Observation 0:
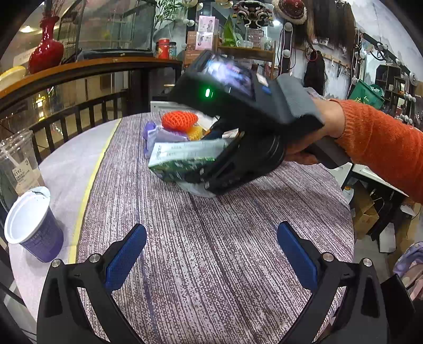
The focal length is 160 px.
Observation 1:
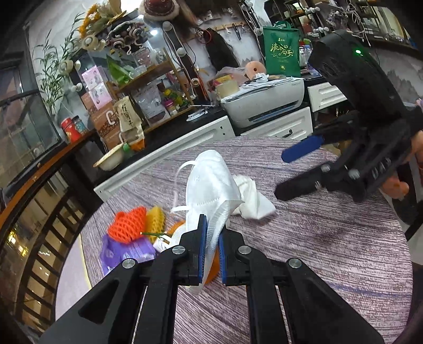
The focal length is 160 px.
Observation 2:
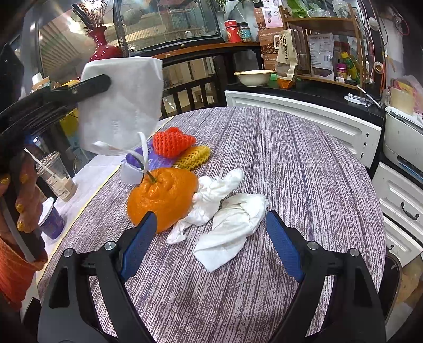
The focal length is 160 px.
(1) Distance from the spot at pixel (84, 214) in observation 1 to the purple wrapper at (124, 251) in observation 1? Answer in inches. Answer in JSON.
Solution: {"result_in": 53.1}
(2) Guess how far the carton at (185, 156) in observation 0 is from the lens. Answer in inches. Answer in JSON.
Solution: {"result_in": 7.8}
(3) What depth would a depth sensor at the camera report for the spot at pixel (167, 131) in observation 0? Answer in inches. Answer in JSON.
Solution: {"result_in": 10.7}
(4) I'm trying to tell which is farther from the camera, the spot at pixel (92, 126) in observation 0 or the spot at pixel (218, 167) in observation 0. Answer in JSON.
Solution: {"result": "spot at pixel (92, 126) in observation 0"}
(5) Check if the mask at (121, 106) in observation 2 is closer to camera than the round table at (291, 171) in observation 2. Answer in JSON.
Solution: {"result": true}
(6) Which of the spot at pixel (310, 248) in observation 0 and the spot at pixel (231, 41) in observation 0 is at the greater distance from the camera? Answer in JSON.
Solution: {"result": "spot at pixel (231, 41) in observation 0"}
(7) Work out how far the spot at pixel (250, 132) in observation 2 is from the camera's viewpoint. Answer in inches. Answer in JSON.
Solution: {"result_in": 14.3}
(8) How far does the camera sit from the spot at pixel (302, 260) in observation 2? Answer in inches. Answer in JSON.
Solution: {"result_in": 2.4}
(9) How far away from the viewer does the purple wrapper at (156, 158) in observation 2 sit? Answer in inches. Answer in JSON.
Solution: {"result_in": 11.2}
